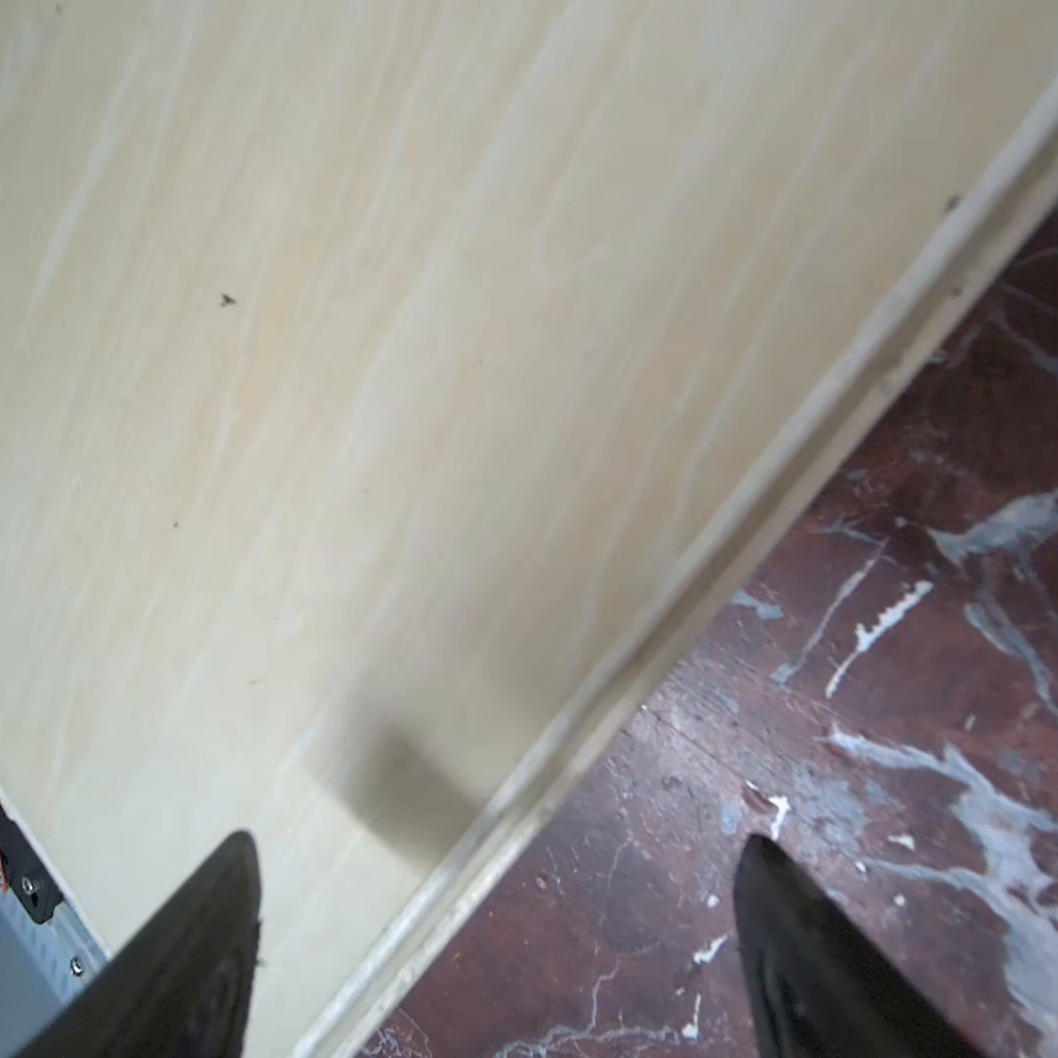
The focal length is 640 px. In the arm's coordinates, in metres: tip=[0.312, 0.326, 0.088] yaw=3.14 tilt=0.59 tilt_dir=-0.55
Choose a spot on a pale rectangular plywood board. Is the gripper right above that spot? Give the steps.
Pale rectangular plywood board: at (309, 314)
Going straight down, the gripper lands at: (506, 847)
Offset right in the image ≈ -0.039 m
Offset up in the image ≈ 0.076 m
Image right, in the arm's axes = (cos(yaw), sin(yaw)) = (cos(3.14), sin(3.14)) = (-1.000, 0.002)
Image up, in the arm's axes = (-sin(yaw), cos(yaw)) = (-0.002, -1.000)
Move = offset right × image right + offset up × image up = -0.039 × (-1.000, 0.002) + 0.076 × (-0.002, -1.000) = (0.039, -0.076) m
Target = tip + move = (0.312, 0.326) + (0.039, -0.076) = (0.351, 0.250) m
Distance to move = √(0.039² + (-0.076)²) = 0.085 m
Lined up (within 0.02 m)? 0.085 ≥ 0.02, so no
